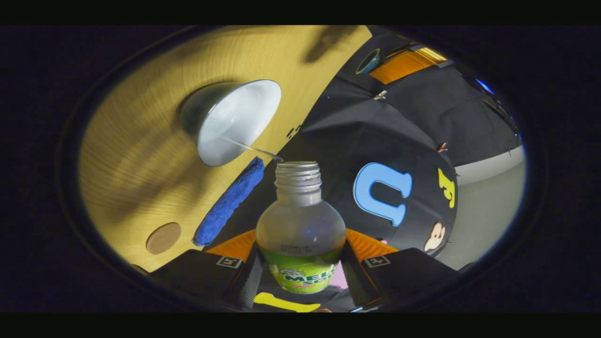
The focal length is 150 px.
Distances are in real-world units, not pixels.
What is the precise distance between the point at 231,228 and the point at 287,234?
509mm

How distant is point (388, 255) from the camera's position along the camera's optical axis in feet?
0.230

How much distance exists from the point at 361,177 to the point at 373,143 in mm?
175

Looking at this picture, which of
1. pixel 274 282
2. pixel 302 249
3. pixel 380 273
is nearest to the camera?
pixel 380 273

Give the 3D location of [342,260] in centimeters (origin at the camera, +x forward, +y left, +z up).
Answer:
(10.2, -3.5, -8.4)

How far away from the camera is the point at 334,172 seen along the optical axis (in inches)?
23.32

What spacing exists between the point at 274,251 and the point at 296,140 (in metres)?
0.612

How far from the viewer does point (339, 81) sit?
1.868ft

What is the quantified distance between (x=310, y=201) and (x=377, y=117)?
0.632 m

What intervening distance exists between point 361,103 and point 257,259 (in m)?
0.703

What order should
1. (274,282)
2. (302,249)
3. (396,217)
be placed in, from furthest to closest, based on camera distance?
(396,217)
(274,282)
(302,249)

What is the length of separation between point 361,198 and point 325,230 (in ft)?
1.679

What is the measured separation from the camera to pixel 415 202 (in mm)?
516

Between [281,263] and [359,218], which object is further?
[359,218]

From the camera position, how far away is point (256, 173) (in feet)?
1.238

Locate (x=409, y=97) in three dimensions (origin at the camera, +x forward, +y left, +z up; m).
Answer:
(0.463, -0.509, 0.407)

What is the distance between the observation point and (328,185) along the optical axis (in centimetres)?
57.1

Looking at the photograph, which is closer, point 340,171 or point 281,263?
point 281,263

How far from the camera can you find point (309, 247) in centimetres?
8.0

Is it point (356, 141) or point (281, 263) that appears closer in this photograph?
point (281, 263)

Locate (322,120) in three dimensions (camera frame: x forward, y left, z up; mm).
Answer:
(624, -96, 270)

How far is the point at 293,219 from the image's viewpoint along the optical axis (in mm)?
87

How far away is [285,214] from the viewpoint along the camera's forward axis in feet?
0.293
